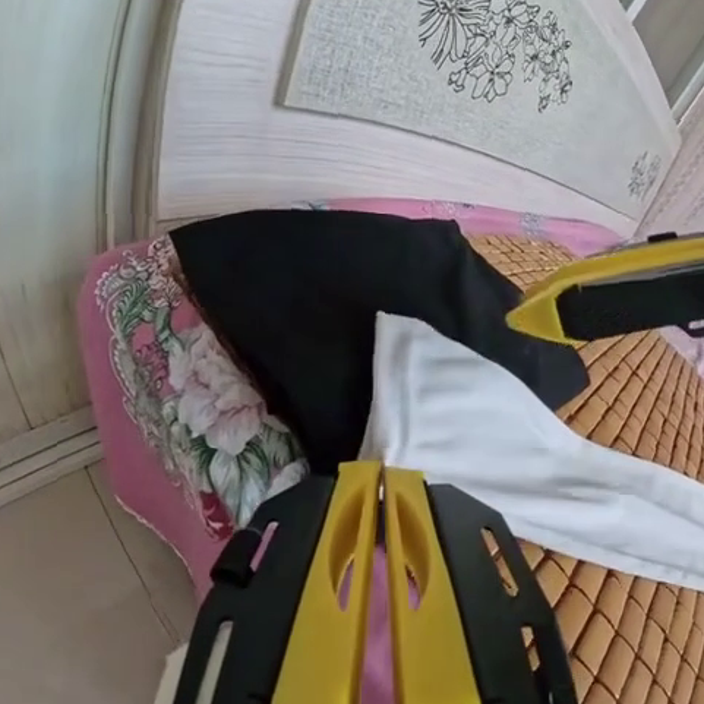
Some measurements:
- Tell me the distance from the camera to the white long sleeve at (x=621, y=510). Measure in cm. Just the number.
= 29.5
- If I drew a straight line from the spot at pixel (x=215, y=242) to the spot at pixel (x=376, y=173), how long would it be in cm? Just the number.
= 36.8
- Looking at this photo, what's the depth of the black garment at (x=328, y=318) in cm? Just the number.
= 31.7
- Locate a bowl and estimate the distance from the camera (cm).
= no bowl visible
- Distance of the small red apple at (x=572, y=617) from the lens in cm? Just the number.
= no small red apple visible
